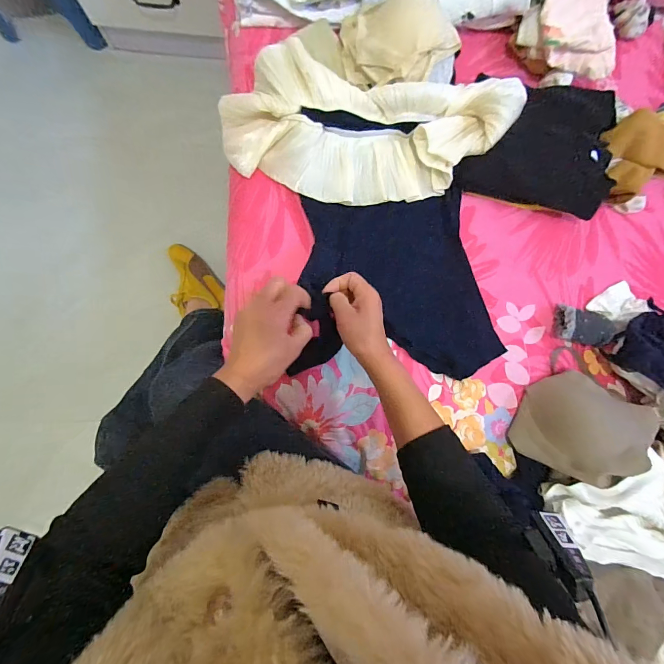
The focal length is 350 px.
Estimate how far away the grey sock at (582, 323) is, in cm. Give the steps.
Edge pixels: (554, 316), (619, 331)
True size ≈ 10.9 cm
Apparent size = √((619 − 554)² + (331 − 316)²) = 67 px
Distance from the camera = focal length × true size / apparent size = 350 × 10.9 / 67 = 56.9 cm
